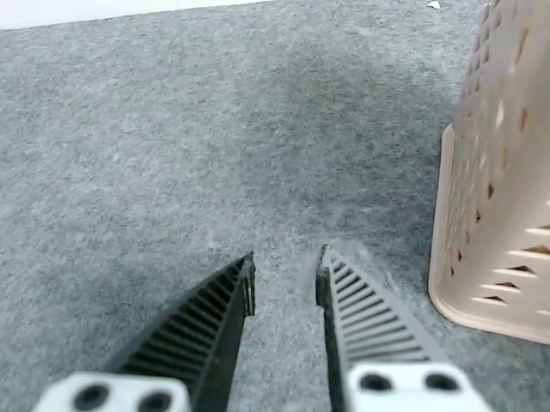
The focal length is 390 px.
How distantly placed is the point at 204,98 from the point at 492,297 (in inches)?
9.95

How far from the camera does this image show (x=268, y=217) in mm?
246

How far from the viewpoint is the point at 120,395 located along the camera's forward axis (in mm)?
72

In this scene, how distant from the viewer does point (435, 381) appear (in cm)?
7.7

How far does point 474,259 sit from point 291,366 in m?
0.100

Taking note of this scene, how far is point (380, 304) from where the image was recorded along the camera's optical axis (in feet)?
0.328

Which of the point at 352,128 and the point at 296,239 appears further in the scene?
the point at 352,128

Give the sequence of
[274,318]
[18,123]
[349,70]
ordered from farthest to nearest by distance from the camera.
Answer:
[18,123], [349,70], [274,318]

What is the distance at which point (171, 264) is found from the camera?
23.8cm

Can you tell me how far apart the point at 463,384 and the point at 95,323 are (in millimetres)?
207

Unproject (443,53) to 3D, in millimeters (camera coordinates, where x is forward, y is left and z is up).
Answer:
(307, -134, 120)

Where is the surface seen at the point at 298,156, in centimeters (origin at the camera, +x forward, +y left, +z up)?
(27.1, -1.7, 3.4)

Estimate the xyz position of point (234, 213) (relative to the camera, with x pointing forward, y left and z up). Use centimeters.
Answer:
(25.2, 2.6, -0.5)

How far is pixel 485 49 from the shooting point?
16.9 cm

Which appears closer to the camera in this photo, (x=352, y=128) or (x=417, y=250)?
(x=417, y=250)

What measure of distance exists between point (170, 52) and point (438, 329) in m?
0.324

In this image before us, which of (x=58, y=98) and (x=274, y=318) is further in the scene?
(x=58, y=98)

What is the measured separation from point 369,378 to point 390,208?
0.560 feet

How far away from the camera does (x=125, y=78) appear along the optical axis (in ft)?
1.168

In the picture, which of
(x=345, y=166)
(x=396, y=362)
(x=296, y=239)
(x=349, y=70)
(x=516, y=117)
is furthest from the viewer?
(x=349, y=70)

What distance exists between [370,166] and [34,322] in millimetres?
228

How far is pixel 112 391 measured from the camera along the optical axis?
0.073 meters

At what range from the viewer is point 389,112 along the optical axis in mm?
281
